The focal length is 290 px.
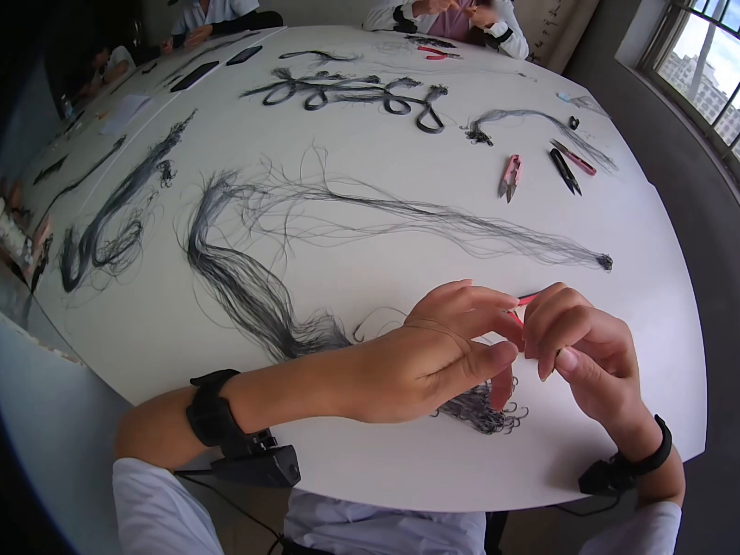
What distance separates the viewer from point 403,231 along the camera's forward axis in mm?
292

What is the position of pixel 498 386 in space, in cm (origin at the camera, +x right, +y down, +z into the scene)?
(8.2, 7.2, 16.3)

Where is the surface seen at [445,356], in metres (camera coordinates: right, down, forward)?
(0.039, 0.042, 0.143)

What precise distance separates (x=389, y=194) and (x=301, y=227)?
10.5cm

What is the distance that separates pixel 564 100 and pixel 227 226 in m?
0.844

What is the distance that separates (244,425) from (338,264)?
6.69 inches

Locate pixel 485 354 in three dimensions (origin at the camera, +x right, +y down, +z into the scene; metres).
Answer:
(0.059, 0.041, 0.135)

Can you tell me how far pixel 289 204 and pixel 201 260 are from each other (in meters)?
0.118

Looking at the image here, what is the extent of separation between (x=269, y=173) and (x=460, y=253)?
0.251 meters

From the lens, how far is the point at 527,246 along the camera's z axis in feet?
0.944

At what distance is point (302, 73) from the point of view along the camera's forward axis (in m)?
0.494

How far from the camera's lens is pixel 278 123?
381 mm

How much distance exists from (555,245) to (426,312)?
22.2 centimetres

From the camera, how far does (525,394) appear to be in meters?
0.219

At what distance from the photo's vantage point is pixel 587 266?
0.280 meters

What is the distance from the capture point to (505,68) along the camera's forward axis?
1.933ft

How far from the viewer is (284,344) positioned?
239mm

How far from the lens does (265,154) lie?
34.7cm
